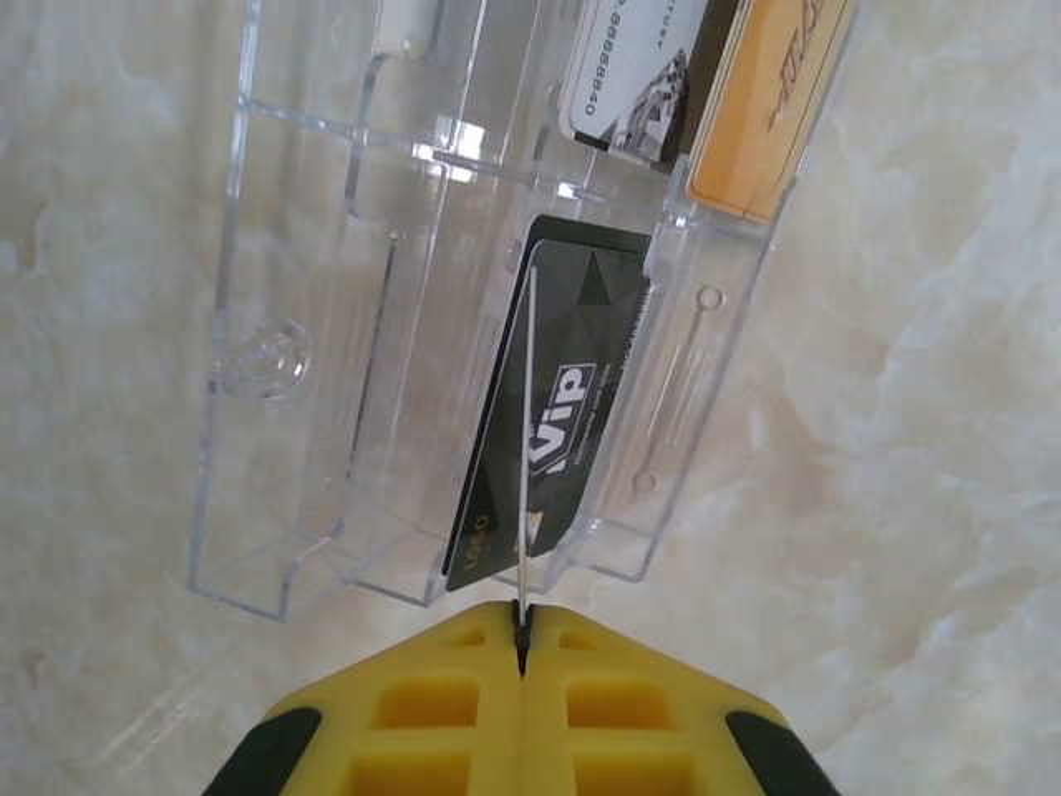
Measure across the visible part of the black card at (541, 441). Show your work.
Physical span ≈ 8.9 cm
Edge pixels: (508, 567), (599, 226)
Span in the image = sqrt((599 - 508)^2 + (567 - 226)^2) = 353 px
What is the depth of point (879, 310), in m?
0.181
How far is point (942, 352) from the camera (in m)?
0.180
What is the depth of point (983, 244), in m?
0.171
